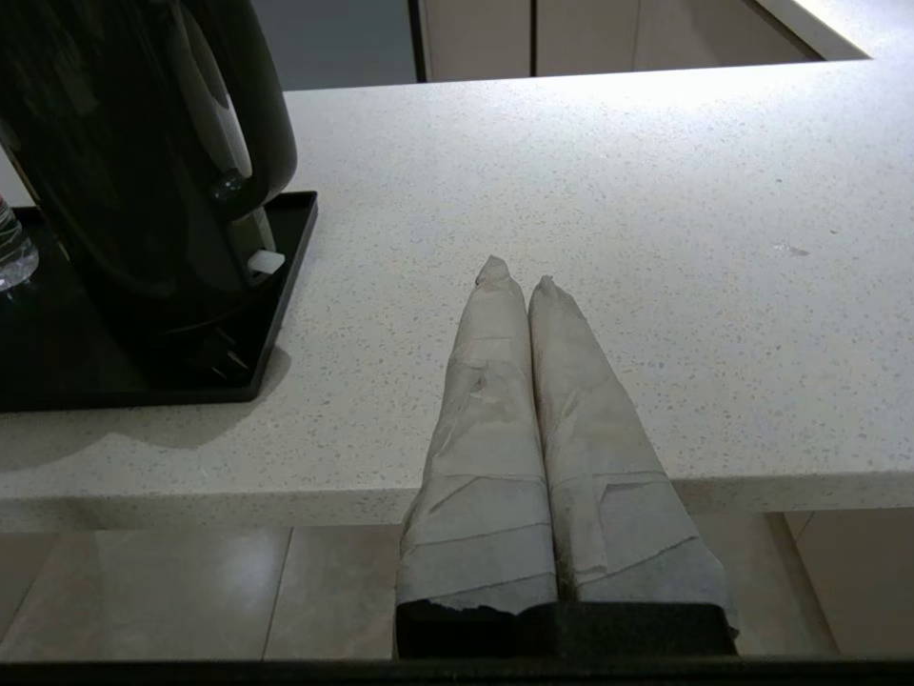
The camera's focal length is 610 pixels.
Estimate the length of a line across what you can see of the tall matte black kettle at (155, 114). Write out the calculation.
Actual size ~ 15.5 cm
Edges: (28, 184), (267, 53)
Size in the image = sqrt((267 - 28)**2 + (184 - 53)**2) = 273 px
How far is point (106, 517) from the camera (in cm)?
35.1
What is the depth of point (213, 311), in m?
0.424
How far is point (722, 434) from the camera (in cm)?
35.1
